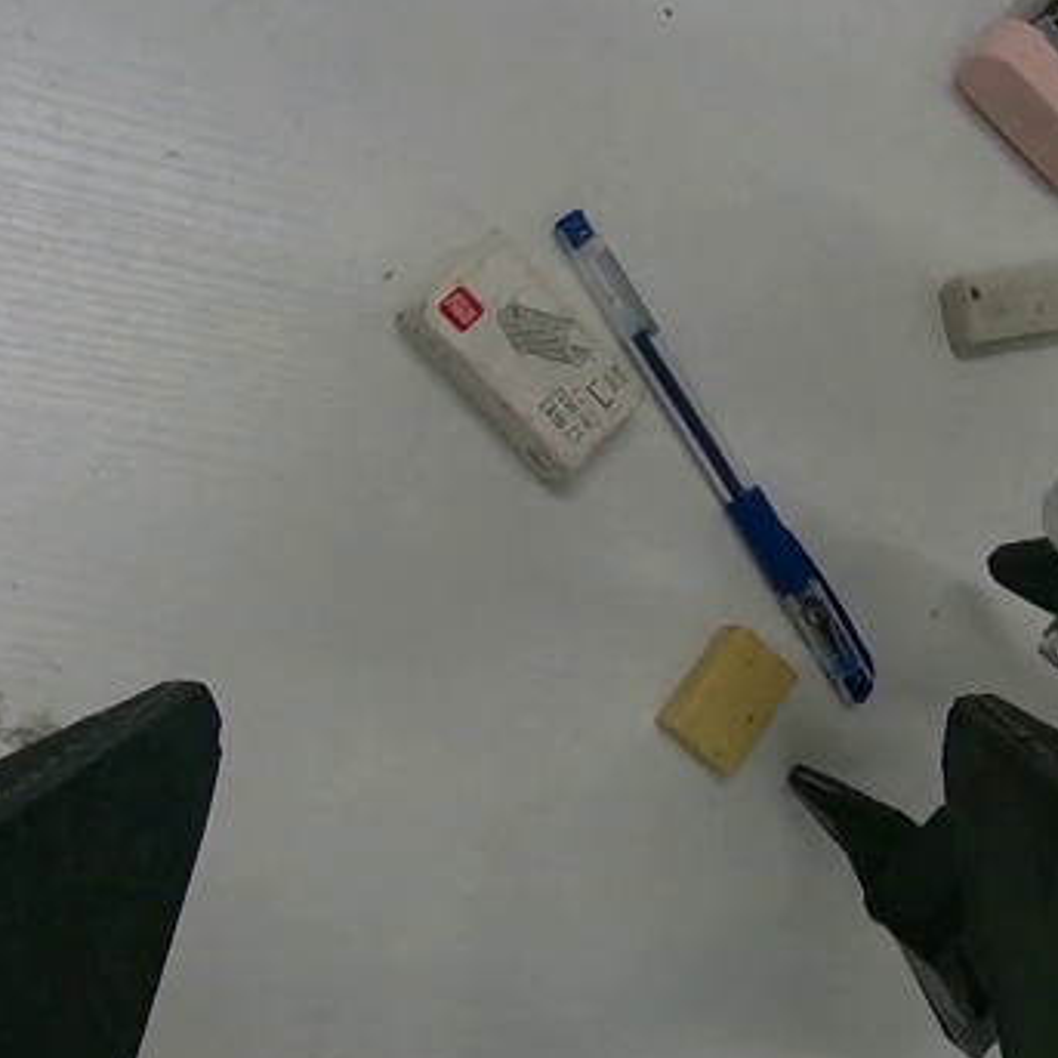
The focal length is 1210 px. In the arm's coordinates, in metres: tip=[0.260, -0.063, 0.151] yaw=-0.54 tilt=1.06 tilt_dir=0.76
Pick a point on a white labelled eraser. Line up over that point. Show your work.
White labelled eraser: pixel (529, 356)
Spot straight below the gripper: (329, 710)
Error right in the picture ≈ 0.040 m
Error up in the picture ≈ 0.083 m
Picture right, in the arm's axes = (cos(yaw), sin(yaw)) = (cos(-0.54), sin(-0.54)) = (0.858, -0.514)
Picture up, in the arm's axes = (-sin(yaw), cos(yaw)) = (0.514, 0.858)
Move = error right * picture right + error up * picture up = 0.040 * (0.858, -0.514) + 0.083 * (0.514, 0.858) = (0.077, 0.051) m
Goal = tip + move = (0.260, -0.063) + (0.077, 0.051) = (0.337, -0.012) m
Length of the move = sqrt(0.077^2 + 0.051^2) = 0.092 m
Already lined up (within 0.02 m)? 0.092 >= 0.02, so no
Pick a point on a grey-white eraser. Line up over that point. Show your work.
Grey-white eraser: pixel (1037, 300)
Spot straight below the gripper: (329, 710)
Error right in the picture ≈ 0.199 m
Error up in the picture ≈ 0.121 m
Picture right, in the arm's axes = (cos(yaw), sin(yaw)) = (cos(-0.54), sin(-0.54)) = (0.858, -0.514)
Picture up, in the arm's axes = (-sin(yaw), cos(yaw)) = (0.514, 0.858)
Move = error right * picture right + error up * picture up = 0.199 * (0.858, -0.514) + 0.121 * (0.514, 0.858) = (0.233, 0.002) m
Goal = tip + move = (0.260, -0.063) + (0.233, 0.002) = (0.493, -0.061) m
Length of the move = sqrt(0.233^2 + 0.002^2) = 0.233 m
Already lined up (within 0.02 m)? 0.233 >= 0.02, so no
